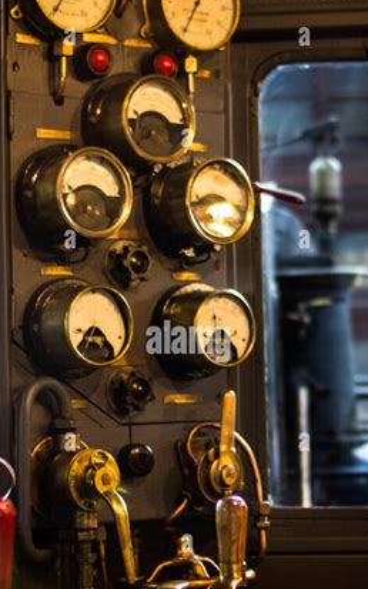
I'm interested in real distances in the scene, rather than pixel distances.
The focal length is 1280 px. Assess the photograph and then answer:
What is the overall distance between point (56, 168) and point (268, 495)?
1.30 m

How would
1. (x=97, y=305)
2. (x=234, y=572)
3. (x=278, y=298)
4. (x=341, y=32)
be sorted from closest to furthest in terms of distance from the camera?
(x=234, y=572) → (x=97, y=305) → (x=341, y=32) → (x=278, y=298)

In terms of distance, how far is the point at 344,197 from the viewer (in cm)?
1471

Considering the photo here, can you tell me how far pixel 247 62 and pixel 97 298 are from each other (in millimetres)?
1122

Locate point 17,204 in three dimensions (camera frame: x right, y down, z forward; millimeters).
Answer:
(-442, -238, 3434)

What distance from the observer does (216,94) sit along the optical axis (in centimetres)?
387

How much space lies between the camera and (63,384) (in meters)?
3.44

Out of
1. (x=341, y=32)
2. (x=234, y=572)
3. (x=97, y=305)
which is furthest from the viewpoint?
(x=341, y=32)

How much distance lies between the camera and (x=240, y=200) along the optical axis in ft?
12.1

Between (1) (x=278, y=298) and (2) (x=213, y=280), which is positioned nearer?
(2) (x=213, y=280)

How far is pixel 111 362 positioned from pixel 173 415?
30 centimetres

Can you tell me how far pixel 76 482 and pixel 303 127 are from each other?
1033 cm

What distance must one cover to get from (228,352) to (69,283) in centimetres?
54

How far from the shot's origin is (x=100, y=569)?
3.34 m

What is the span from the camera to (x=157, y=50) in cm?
374

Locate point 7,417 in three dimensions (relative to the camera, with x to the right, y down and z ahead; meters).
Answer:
(-0.46, 0.32, 3.33)

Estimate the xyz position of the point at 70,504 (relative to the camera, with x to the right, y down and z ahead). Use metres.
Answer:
(-0.29, 0.53, 3.21)

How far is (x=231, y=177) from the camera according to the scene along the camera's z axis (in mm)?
3691

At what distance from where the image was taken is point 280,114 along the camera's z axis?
817 centimetres

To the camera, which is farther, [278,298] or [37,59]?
[278,298]

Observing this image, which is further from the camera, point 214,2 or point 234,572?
point 214,2

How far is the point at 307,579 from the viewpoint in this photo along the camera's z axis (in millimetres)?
3949

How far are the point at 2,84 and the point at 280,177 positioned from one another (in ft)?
35.3
